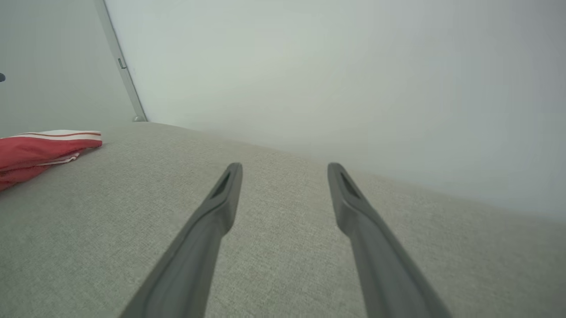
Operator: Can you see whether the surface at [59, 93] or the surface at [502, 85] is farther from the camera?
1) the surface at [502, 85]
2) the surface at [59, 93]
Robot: 2
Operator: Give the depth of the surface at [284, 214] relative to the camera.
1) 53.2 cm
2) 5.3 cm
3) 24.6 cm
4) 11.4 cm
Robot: 3
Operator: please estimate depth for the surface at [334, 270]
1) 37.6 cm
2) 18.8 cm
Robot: 2
